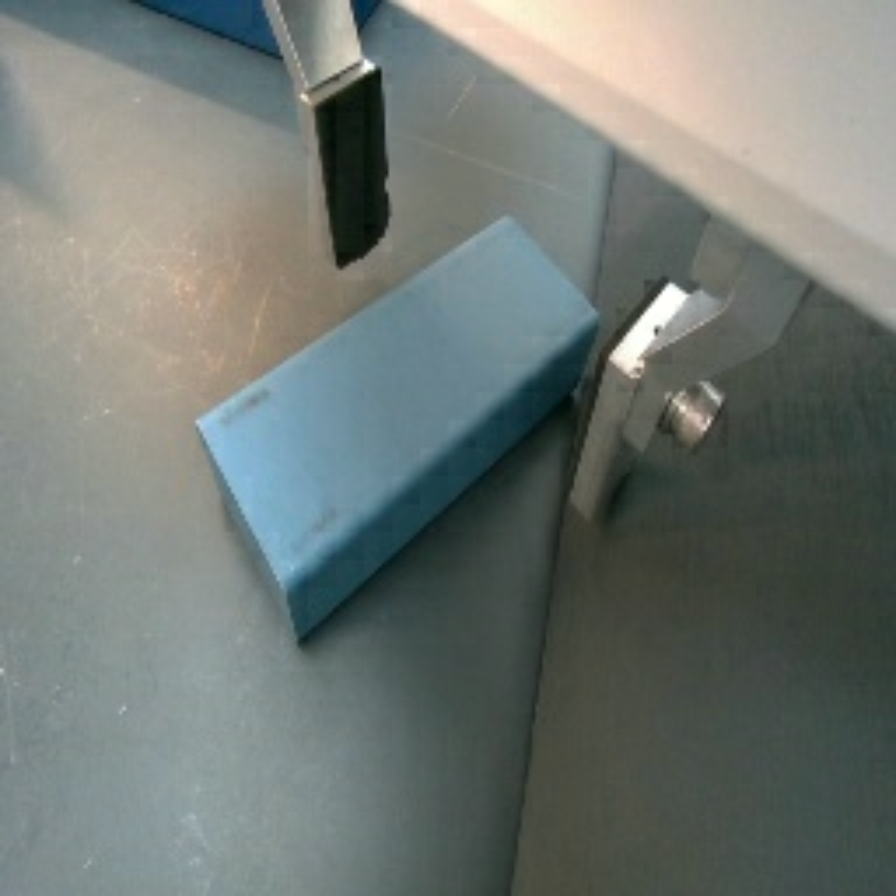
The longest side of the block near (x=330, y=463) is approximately 99 mm.
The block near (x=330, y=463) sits 123 mm from the camera.
